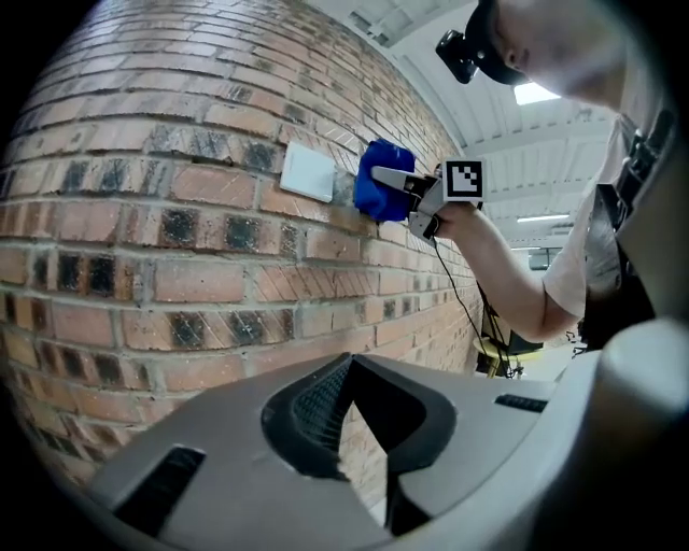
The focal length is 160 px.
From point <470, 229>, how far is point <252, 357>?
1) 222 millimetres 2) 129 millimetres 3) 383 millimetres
3) 383 millimetres

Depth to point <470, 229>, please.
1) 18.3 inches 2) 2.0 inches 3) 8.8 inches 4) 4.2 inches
3) 8.8 inches

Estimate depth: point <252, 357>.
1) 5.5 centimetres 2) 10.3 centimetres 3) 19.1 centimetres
3) 19.1 centimetres

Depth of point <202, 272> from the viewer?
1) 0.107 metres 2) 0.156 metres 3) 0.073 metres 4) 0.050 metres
2) 0.156 metres

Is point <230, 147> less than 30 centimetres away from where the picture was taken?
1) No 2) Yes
2) Yes

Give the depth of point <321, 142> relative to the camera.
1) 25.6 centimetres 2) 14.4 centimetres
1) 25.6 centimetres

